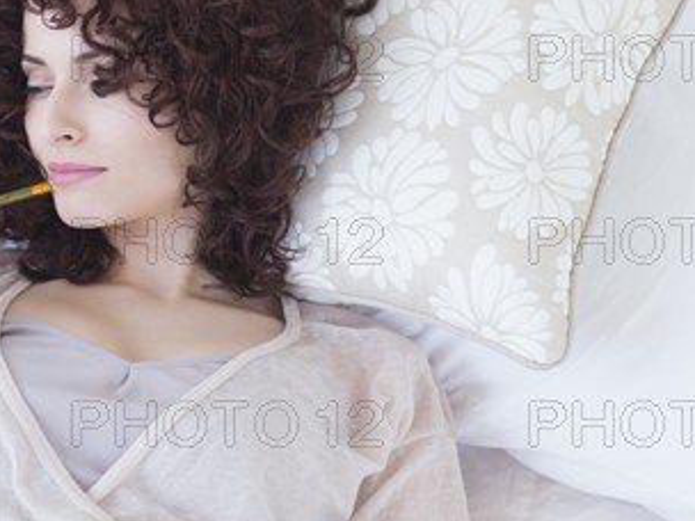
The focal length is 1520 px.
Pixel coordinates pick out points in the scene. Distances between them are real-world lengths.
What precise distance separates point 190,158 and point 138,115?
0.07 metres

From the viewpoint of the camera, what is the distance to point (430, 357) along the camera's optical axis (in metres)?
1.34

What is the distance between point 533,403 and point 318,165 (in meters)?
0.28

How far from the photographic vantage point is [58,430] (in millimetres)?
1127

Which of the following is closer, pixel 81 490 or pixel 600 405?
pixel 81 490

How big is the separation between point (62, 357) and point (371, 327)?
273 millimetres

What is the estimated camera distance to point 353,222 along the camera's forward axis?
1.24 m

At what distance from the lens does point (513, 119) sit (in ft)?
3.90

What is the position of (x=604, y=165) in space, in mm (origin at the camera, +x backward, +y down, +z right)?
(-1204, -74, 201)

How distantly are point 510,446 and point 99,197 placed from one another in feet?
1.42

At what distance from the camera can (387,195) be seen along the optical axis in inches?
47.9

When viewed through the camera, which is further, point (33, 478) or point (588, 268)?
point (588, 268)

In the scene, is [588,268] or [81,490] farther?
[588,268]

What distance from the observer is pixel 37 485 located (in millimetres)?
1091

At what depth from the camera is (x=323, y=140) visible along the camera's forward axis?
1259 millimetres

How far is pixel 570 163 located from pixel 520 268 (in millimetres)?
92

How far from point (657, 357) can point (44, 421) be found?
0.51 meters

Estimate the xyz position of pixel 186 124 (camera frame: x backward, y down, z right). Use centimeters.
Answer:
(-119, -11, -13)

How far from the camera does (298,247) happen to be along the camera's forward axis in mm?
1269

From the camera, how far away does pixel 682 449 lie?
4.23 feet

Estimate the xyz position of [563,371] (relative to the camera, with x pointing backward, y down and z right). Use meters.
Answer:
(-1.30, 0.09, 0.18)
